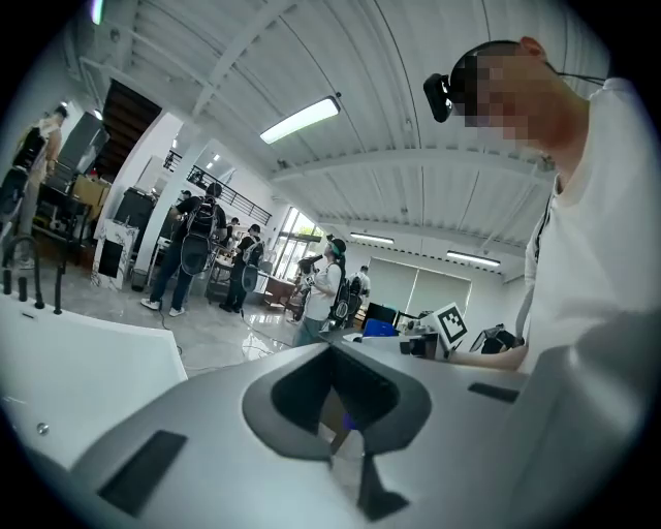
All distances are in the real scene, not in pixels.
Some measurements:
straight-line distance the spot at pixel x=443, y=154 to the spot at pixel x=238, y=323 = 3.6 m.
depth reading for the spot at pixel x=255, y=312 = 3.0 m.
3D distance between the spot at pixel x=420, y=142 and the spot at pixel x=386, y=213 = 1.8 m.
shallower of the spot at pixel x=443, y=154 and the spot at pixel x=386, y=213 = The spot at pixel x=443, y=154.
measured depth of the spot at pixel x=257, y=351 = 1.7 m.
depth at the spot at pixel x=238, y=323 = 2.1 m.
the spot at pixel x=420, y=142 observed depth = 1.4 m.
